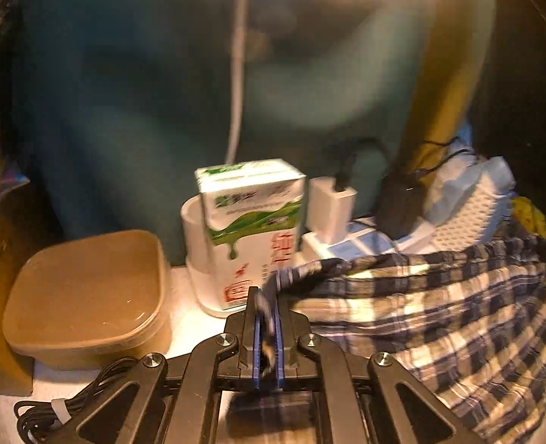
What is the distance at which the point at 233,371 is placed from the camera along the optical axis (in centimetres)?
6.4

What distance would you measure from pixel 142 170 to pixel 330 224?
0.172 metres

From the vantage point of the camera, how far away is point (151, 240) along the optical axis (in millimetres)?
174

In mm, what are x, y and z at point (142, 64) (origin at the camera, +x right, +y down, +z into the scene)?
(-82, -103, 108)

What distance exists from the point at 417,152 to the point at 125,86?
280 millimetres

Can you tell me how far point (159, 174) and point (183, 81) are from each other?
0.076m

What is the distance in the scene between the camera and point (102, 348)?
0.318 ft

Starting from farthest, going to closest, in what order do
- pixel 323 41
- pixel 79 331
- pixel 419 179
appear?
pixel 419 179, pixel 79 331, pixel 323 41

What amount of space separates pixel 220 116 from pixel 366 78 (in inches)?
4.33

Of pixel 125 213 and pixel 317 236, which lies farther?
pixel 317 236

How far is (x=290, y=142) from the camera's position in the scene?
0.579 feet

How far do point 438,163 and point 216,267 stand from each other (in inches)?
10.69

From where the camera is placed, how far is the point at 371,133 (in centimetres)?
17.9

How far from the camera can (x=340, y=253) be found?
216mm

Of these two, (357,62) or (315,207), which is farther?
(315,207)

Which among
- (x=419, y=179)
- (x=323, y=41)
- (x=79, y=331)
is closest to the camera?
(x=323, y=41)

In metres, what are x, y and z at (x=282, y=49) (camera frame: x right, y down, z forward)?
(0.007, -0.111, 0.120)

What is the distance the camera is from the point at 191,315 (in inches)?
6.99

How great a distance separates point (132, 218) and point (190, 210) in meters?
0.058

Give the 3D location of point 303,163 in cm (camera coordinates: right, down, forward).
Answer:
(2.6, -4.9, 19.3)

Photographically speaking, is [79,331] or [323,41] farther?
[79,331]

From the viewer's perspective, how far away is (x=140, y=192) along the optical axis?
0.559ft

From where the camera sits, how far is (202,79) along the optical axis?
5.04 inches
